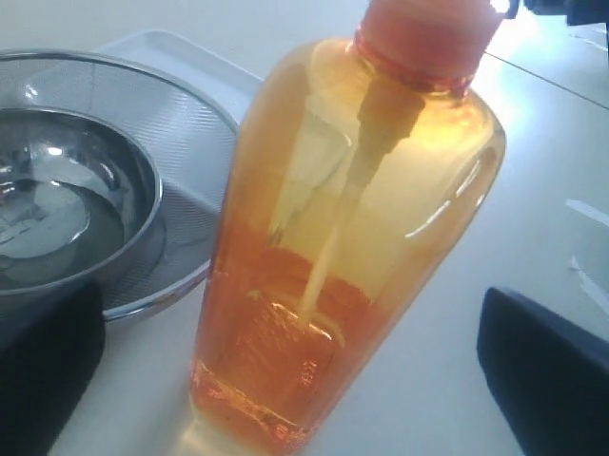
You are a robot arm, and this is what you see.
the spot at pixel column 314, row 427 or the spot at pixel column 193, row 238 nearer to camera
(1) the spot at pixel column 193, row 238
(2) the spot at pixel column 314, row 427
(2) the spot at pixel column 314, row 427
is the camera less than 20 cm away from the spot at pixel column 125, row 364
(1) No
(2) Yes
(1) No
Need to know if the spot at pixel column 456, row 415 is further from the camera than the spot at pixel column 550, row 404.
(1) No
(2) Yes
(2) Yes
Which object, the spot at pixel column 437, row 421 or the spot at pixel column 441, row 313, has more distance to the camera?
(1) the spot at pixel column 441, row 313
(2) the spot at pixel column 437, row 421
(1) the spot at pixel column 441, row 313
how far between the spot at pixel column 314, row 427 and the spot at pixel column 550, row 404
(1) 19.0 cm
(2) 85.4 cm
(3) 40.3 cm
(1) 19.0 cm
